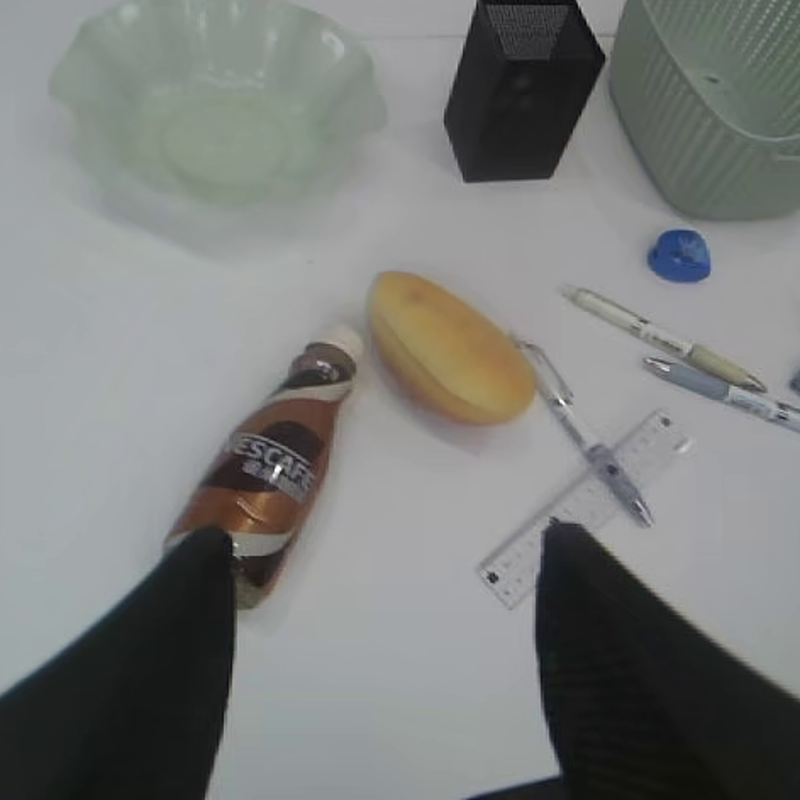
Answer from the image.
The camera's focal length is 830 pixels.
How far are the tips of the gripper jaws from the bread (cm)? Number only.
34.6
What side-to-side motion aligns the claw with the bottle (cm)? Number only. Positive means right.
-6.0
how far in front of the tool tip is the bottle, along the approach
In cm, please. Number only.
25.1
